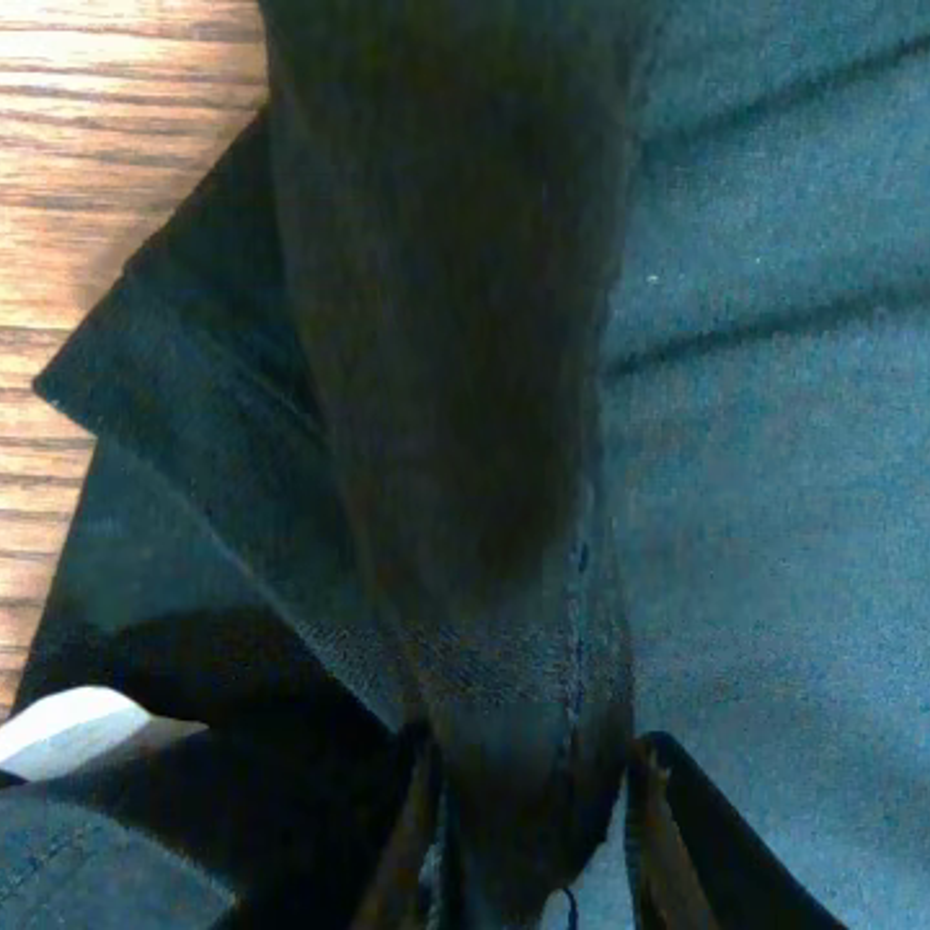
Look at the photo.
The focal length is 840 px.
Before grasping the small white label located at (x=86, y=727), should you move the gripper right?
no
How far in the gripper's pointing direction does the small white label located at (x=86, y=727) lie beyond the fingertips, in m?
0.028 m
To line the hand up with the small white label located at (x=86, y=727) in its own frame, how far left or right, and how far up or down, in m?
left by 0.071 m, down by 0.022 m
